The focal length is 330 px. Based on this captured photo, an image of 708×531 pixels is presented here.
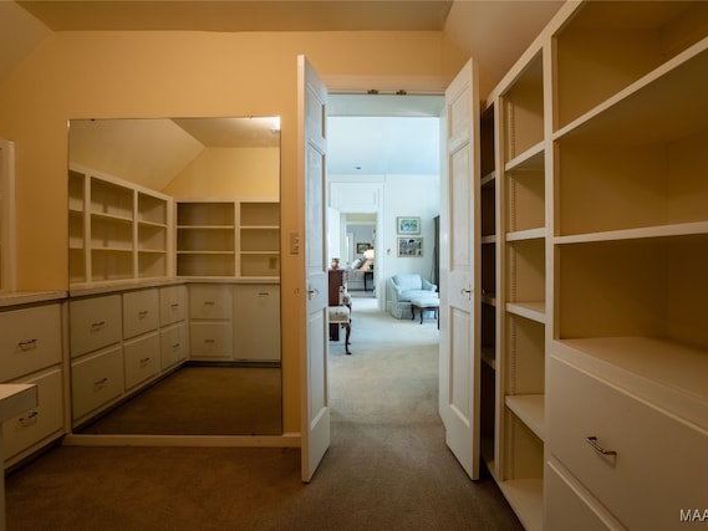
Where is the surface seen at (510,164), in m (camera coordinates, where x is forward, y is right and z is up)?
(1.44, 0.70, 0.45)

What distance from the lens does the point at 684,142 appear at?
3.55 feet

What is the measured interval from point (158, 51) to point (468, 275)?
7.57ft

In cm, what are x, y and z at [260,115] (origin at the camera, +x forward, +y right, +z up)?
(205, -58, 93)

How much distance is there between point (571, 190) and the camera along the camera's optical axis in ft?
3.72

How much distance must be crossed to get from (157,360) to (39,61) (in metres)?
2.04

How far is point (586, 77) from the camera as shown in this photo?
1148mm

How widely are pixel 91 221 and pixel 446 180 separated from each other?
2.31 metres

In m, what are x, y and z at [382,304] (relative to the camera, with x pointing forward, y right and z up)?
(7.07, 0.63, -0.83)

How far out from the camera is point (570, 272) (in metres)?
1.15

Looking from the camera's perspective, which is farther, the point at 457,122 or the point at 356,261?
the point at 356,261

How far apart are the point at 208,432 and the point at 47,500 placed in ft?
2.40

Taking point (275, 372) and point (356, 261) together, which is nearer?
point (275, 372)

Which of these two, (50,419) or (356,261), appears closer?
(50,419)

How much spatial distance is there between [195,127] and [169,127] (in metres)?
0.17

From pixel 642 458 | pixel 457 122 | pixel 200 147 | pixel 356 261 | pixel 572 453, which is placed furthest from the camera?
pixel 356 261

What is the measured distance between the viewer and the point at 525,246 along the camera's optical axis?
5.03 feet

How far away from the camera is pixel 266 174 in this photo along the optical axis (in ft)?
6.81

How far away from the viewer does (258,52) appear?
2.05 m

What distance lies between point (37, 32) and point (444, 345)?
3158 millimetres

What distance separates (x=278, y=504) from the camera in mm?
1531

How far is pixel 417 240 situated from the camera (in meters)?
6.82

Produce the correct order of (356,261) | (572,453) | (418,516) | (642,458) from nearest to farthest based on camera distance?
(642,458) < (572,453) < (418,516) < (356,261)
